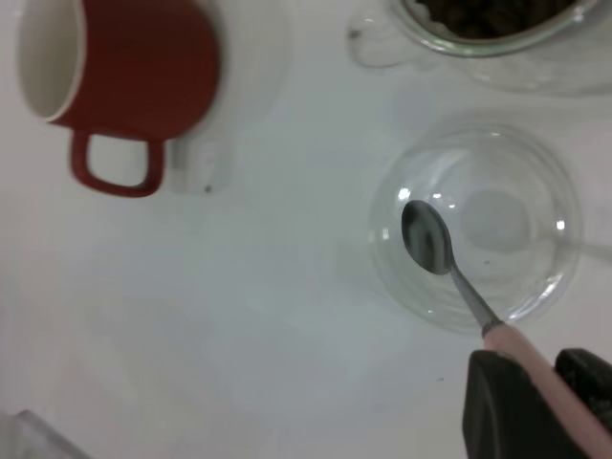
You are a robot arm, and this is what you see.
Q1. Tell me the distance between pixel (192, 265) and pixel (202, 17). [meters] No need to be exact.
A1. Straight-line distance, pixel (192, 265) to pixel (202, 17): 0.15 m.

Q2. Report the depth value at pixel (202, 17). [meters] No need to be exact.
A2. From the lens, pixel (202, 17) is about 0.34 m away.

Q3. how far apart pixel (456, 304) and pixel (148, 121)
[meters] No need to be exact.
A3. Pixel (148, 121) lies at a distance from pixel (456, 304) of about 0.19 m.

Q4. Say the depth of pixel (464, 213). [meters] No need to be exact.
A4. Pixel (464, 213) has a depth from the camera of 0.25 m.

